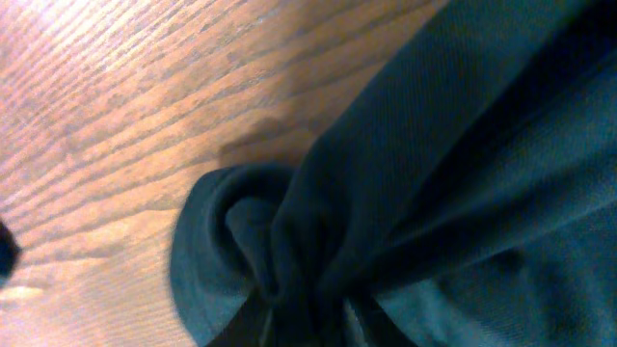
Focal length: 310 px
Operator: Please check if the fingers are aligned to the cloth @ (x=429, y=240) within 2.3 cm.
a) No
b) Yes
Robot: a
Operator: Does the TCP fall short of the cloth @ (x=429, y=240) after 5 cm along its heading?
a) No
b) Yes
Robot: a
